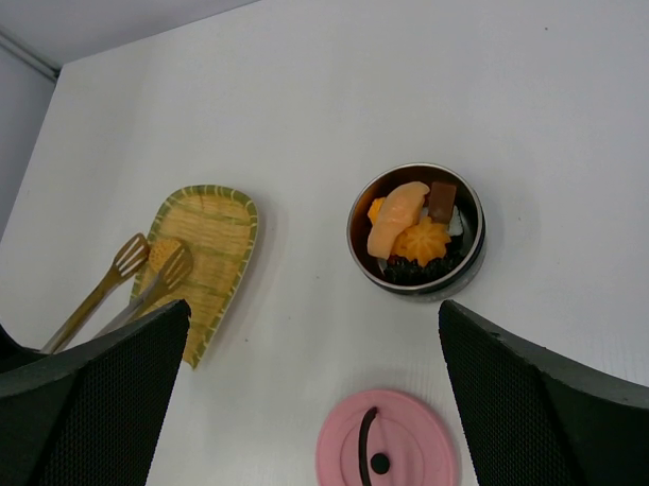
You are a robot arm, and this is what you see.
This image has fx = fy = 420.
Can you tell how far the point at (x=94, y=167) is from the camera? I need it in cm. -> around 69.6 cm
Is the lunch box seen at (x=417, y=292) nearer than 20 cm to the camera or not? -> nope
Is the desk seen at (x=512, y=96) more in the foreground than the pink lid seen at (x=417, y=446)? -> nope
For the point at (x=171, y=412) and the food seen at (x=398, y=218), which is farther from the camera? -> the point at (x=171, y=412)
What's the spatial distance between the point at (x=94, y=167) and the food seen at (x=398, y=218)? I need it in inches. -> around 22.4 in
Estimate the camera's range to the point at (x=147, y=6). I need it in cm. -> around 71.4 cm
